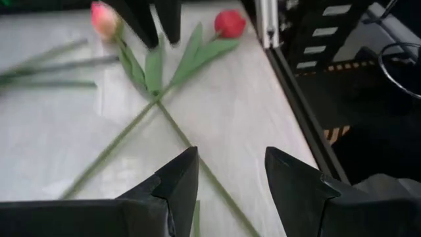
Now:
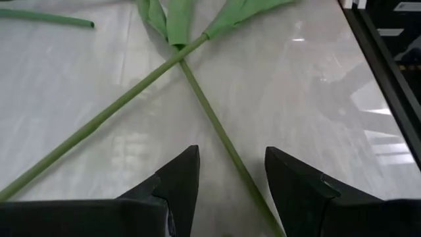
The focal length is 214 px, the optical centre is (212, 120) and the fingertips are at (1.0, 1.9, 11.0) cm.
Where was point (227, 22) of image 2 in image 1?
[185, 71]
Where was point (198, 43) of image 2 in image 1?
[168, 88]
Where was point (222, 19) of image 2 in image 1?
[181, 70]
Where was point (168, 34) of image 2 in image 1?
[147, 85]
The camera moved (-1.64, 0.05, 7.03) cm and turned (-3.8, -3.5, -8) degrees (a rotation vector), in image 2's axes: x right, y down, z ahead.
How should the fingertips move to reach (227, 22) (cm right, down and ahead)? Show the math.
Match in image 1: (185, 71)
Lens distortion: small
Corrected for the turn = (185, 71) rotated by (3.8, 3.5, 8) degrees = (206, 54)
Parallax in y = 54 − 22 = 32 px
Pixels from centre = 54 − 120 = -66 px
Depth = (focal length × move down − pixels from centre × move ahead) ÷ parallax = (214 × 0.05 − (-66) × 7.03) ÷ 32 = (10.7 − (-463.98)) ÷ 32 = 474.68 ÷ 32 = 14.8 cm
Right of the camera = (x − centre x) × depth ÷ focal length = (227 − 212) × 14.8 ÷ 214 = 1.0 cm
Down from the camera = (y − centre y) × depth ÷ focal length = (22 − 120) × 14.8 ÷ 214 = -6.8 cm
Offset = (right, down, depth) − fingertips = (1.0, -6.8, 14.8) − (1.0, 1.9, 11.0) = (0.0, -8.7, 3.8) cm
Between the fingers? no
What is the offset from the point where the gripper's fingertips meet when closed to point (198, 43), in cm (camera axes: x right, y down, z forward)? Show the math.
Match in image 1: (168, 88)
Lens distortion: small
Corrected for the turn = (168, 88) rotated by (3.8, 3.5, 8) degrees = (187, 69)
Parallax in y = 69 − 43 = 26 px
Pixels from centre = 69 − 120 = -51 px
Depth = (focal length × move down − pixels from centre × move ahead) ÷ parallax = (214 × 0.05 − (-51) × 7.03) ÷ 26 = (10.7 − (-358.53)) ÷ 26 = 369.23 ÷ 26 = 14.2 cm
Right of the camera = (x − centre x) × depth ÷ focal length = (198 − 212) × 14.2 ÷ 214 = -0.9 cm
Down from the camera = (y − centre y) × depth ÷ focal length = (43 − 120) × 14.2 ÷ 214 = -5.1 cm
Offset = (right, down, depth) − fingertips = (-0.9, -5.1, 14.2) − (1.0, 1.9, 11.0) = (-1.9, -7.0, 3.2) cm
Between the fingers? no
